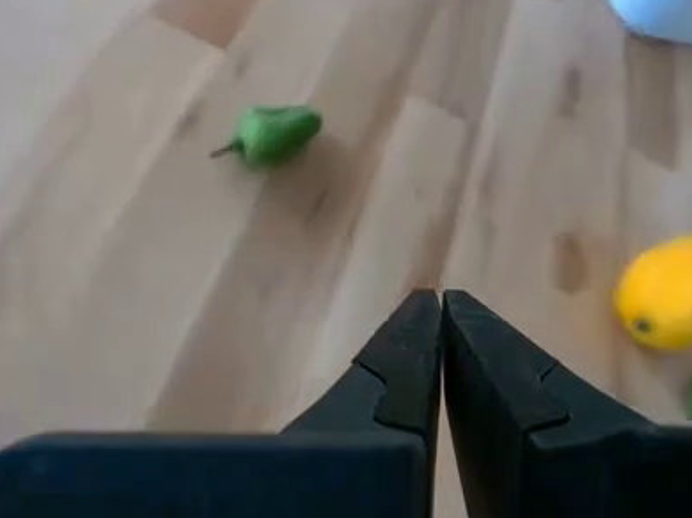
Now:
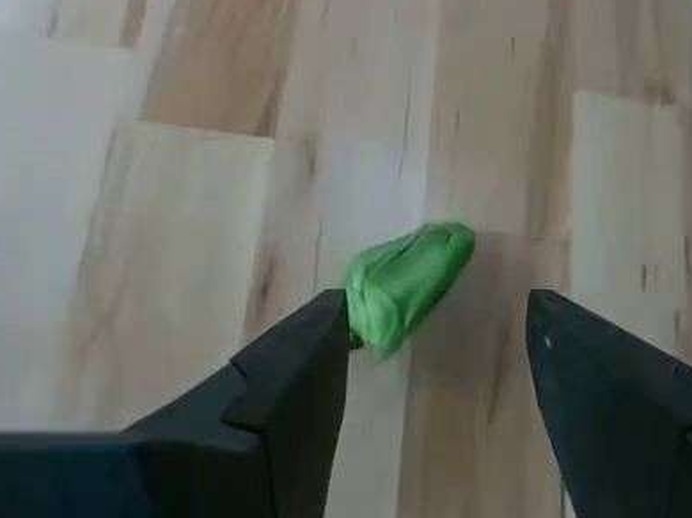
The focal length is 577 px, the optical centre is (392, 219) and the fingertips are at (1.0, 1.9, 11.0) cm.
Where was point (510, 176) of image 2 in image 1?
[356, 117]
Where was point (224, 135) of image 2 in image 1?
[194, 39]
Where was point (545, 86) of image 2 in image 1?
[391, 86]
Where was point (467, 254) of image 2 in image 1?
[319, 127]
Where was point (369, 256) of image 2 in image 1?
[262, 106]
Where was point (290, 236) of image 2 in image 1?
[215, 99]
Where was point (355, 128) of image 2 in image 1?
[274, 64]
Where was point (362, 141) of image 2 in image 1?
[277, 70]
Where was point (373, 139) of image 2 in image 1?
[283, 71]
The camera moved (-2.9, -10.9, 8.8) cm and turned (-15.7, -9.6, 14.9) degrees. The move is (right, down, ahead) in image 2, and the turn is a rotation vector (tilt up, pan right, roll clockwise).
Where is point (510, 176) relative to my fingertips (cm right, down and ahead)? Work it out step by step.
In image 1: (356, 117)
Lens distortion: small
Without the rotation = (356, 117) rotated by (15.7, 9.6, -14.9) degrees = (404, -56)
Shift in y = -56 - 176 = -232 px
Pixels from centre = -56 - 219 = -275 px
Depth = (focal length * move down - pixels from centre * move ahead) / shift = (577 * (-10.9) - (-275) * 8.8) / (-232) = (-6289.3 - (-2420)) / (-232) = -3869.3 / (-232) = 16.7 cm
Right of the camera = (x - centre x) * depth / focal length = (510 - 392) * 16.7 / 577 = 3.4 cm
Down from the camera = (y - centre y) * depth / focal length = (176 - 219) * 16.7 / 577 = -1.2 cm
From the fingertips = (right, down, depth) - fingertips = (3.4, -1.2, 16.7) - (1.0, 1.9, 11.0) = (2.4, -3.1, 5.7) cm
Between the fingers? no
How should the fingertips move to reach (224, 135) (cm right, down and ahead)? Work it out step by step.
In image 1: (194, 39)
Lens distortion: small
Without the rotation = (194, 39) rotated by (15.7, 9.6, -14.9) degrees = (217, -87)
Shift in y = -87 - 135 = -222 px
Pixels from centre = -87 - 219 = -306 px
Depth = (focal length * move down - pixels from centre * move ahead) / shift = (577 * (-10.9) - (-306) * 8.8) / (-222) = (-6289.3 - (-2692.8)) / (-222) = -3596.5 / (-222) = 16.2 cm
Right of the camera = (x - centre x) * depth / focal length = (224 - 392) * 16.2 / 577 = -4.7 cm
Down from the camera = (y - centre y) * depth / focal length = (135 - 219) * 16.2 / 577 = -2.4 cm
From the fingertips = (right, down, depth) - fingertips = (-4.7, -2.4, 16.2) - (1.0, 1.9, 11.0) = (-5.7, -4.3, 5.2) cm
Between the fingers? no
